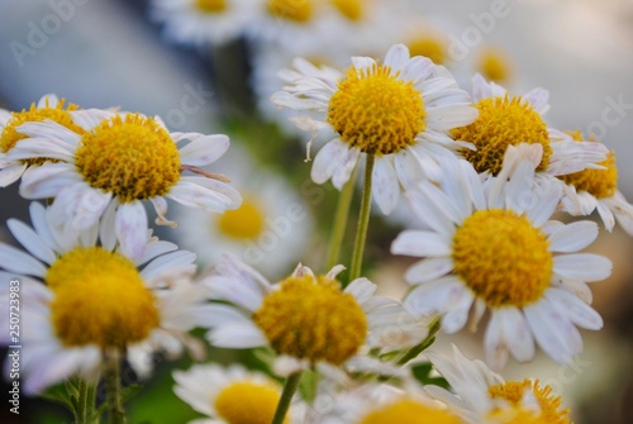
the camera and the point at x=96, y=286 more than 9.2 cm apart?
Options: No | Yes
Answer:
Yes
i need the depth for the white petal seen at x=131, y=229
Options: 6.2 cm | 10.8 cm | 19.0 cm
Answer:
19.0 cm
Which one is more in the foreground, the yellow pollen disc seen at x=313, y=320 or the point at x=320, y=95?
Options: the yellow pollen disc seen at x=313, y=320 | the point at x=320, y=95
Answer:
the yellow pollen disc seen at x=313, y=320
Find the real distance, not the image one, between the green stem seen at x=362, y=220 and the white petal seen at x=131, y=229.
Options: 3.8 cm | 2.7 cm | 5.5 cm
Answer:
3.8 cm
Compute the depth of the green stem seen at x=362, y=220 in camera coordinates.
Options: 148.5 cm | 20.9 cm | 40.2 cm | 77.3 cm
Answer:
20.9 cm
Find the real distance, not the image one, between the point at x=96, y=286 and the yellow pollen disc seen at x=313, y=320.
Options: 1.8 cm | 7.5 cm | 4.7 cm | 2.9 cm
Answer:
2.9 cm
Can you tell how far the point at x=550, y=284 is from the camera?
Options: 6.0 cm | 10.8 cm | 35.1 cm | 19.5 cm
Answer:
19.5 cm
